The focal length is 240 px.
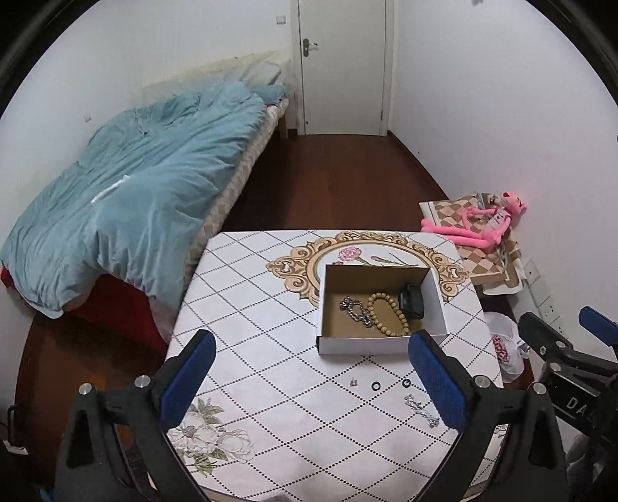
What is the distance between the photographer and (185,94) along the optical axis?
1295 mm

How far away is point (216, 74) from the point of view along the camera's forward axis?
1520mm

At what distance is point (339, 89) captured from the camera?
1.809 meters

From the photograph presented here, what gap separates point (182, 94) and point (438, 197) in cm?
202.1

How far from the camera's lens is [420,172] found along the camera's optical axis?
62.25 inches

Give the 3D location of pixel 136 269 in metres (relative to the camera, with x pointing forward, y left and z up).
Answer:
(0.343, 0.314, -0.012)

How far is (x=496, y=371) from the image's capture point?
0.912ft

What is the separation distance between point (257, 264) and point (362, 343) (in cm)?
26.1

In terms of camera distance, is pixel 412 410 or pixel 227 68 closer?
pixel 412 410

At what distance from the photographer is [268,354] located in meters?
0.335

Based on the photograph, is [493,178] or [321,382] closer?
[321,382]

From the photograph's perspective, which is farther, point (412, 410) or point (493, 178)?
point (493, 178)

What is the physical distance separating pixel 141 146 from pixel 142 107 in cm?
103.7

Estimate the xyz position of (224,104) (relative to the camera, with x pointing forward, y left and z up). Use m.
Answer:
(1.067, 0.488, 0.903)

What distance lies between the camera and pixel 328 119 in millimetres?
2061

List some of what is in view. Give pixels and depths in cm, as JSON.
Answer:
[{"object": "table", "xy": [247, 309], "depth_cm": 38.8}]

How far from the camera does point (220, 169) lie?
590 millimetres

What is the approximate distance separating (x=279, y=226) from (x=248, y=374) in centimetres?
97.7
